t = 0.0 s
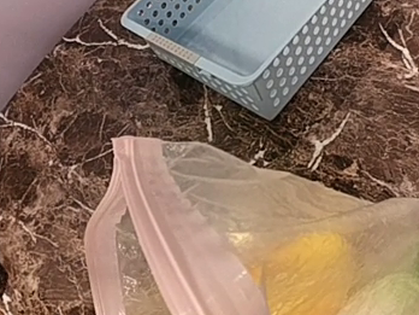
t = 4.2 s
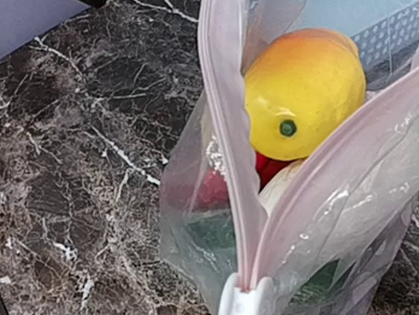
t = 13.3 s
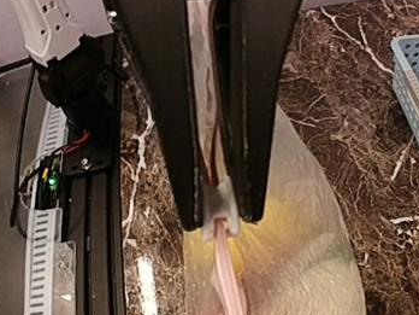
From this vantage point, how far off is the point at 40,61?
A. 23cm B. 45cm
B

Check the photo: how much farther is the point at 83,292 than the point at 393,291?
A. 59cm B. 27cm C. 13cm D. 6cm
D

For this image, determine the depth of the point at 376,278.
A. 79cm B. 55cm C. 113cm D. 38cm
D

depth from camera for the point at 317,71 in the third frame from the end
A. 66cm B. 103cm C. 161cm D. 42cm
D

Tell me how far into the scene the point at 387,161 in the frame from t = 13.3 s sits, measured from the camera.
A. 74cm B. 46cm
B

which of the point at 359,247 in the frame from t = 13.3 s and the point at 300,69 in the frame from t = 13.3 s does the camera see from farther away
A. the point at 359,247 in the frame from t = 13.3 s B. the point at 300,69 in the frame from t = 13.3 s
B

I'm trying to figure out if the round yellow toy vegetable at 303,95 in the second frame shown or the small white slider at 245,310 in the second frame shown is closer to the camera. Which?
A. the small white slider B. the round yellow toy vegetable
A

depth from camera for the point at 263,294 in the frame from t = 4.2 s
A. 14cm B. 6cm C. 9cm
C

